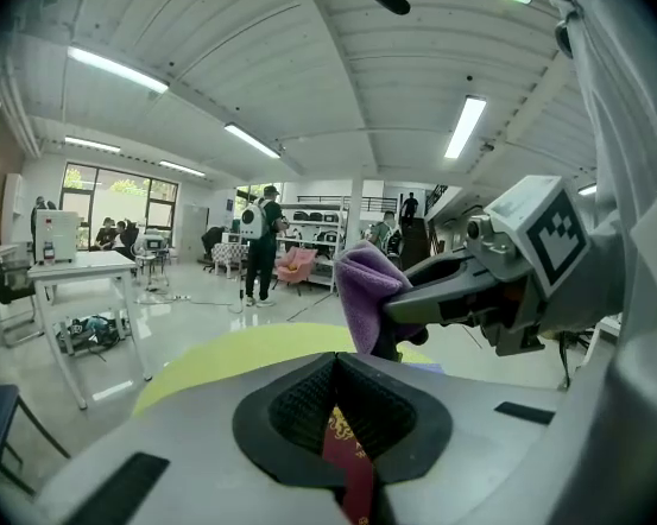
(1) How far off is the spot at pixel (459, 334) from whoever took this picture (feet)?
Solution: 7 ft
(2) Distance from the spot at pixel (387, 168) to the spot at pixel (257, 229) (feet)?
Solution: 11 ft
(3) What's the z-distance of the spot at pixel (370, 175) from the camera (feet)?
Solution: 13 ft
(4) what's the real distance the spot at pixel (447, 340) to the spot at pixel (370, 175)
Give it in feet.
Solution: 12 ft
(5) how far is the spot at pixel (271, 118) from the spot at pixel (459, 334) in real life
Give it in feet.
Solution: 15 ft
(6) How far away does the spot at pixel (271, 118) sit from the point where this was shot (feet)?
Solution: 8 ft
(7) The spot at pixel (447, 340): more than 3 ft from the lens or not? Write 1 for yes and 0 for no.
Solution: 1
